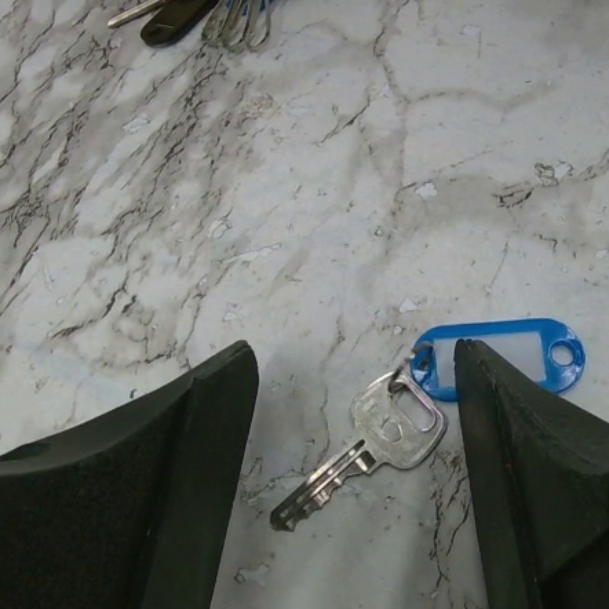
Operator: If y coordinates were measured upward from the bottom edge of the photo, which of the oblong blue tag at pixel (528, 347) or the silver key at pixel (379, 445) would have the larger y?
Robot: the oblong blue tag
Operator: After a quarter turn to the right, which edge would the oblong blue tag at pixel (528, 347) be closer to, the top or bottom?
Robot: bottom
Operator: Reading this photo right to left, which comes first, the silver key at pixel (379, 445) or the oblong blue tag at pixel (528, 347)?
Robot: the oblong blue tag
